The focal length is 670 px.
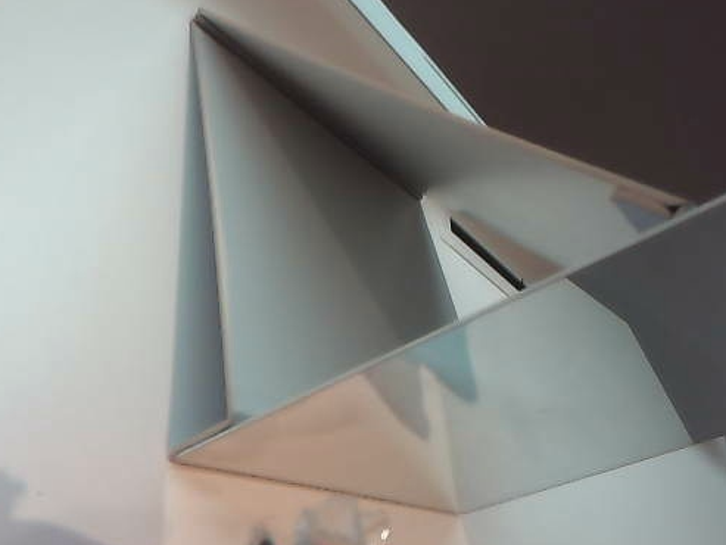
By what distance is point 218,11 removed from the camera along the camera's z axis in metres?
0.346

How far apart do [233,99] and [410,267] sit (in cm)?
14.0

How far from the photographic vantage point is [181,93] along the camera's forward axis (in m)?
0.299

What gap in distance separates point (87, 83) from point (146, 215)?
54 mm

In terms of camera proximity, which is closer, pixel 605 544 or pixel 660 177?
pixel 605 544

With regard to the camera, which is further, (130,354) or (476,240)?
(476,240)

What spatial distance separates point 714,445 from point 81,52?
1.046m

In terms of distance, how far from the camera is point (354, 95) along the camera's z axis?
0.268 meters

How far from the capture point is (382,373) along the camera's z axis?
0.190 meters

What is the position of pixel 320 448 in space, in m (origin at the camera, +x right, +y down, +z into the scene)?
(-0.015, 0.063, 0.234)

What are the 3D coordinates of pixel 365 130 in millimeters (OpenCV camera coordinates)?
(1, -69, 329)

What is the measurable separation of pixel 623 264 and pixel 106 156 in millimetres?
185

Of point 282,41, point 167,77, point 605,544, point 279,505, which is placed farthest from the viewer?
point 605,544

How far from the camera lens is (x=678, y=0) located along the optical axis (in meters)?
0.478

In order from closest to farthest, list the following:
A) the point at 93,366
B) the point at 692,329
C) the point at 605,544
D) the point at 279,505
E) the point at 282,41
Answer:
1. the point at 692,329
2. the point at 93,366
3. the point at 279,505
4. the point at 282,41
5. the point at 605,544

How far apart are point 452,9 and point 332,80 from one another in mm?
243

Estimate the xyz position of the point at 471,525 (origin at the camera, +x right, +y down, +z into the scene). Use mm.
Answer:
(60, 140, 366)

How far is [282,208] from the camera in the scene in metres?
0.299

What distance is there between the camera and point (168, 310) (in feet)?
0.808

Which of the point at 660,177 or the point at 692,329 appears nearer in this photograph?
the point at 692,329

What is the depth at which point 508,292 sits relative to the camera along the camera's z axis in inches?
21.21

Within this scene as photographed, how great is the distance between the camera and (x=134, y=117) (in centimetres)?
26.9

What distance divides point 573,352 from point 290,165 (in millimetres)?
179
